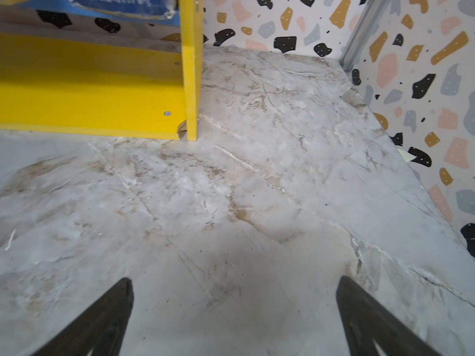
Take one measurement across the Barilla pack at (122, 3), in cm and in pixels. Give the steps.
Real size: about 6.8 cm
Edge pixels: (71, 3), (176, 3)
Apparent size = 176 - 71 = 105 px
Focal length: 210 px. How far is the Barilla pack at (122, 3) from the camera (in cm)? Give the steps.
Distance from the camera = focal length * real size / apparent size = 210 * 6.8 / 105 = 13.6 cm
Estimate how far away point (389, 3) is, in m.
0.43
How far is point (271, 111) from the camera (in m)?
0.35
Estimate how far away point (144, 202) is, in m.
0.23
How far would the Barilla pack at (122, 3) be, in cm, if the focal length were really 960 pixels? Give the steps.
Distance from the camera = focal length * real size / apparent size = 960 * 6.8 / 105 = 62.2 cm
